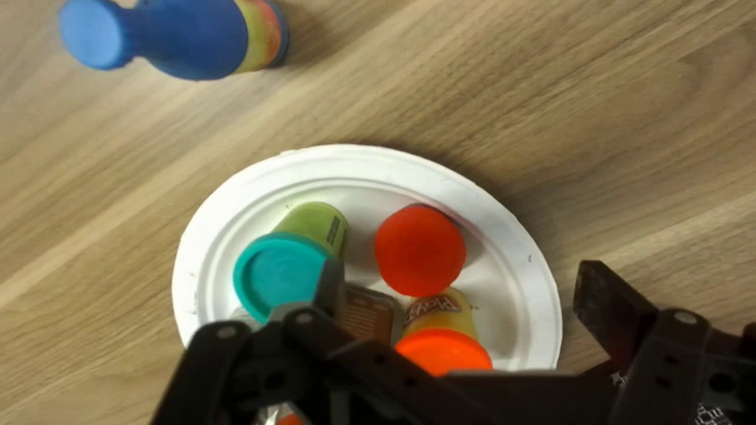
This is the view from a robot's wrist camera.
(1) If I exchange the positions of the orange lid at (421, 252) and the blue bottle at (205, 39), which way does the orange lid at (421, 252) travel in this photo, left or right?
Solution: left
(2) To check whether a tray fits between them, you run a ruler from the orange lid at (421, 252) toward the teal lid at (279, 263). Which way in the picture does it point, right or left?
Solution: left
(3) After rotating the image 180 degrees, would the orange lid at (421, 252) be shown lower than the blue bottle at (205, 39)?
Solution: no
(4) If the goal is to get the blue bottle at (205, 39) nearer the photo's vertical midline, should I tap its left or right side?
Solution: left
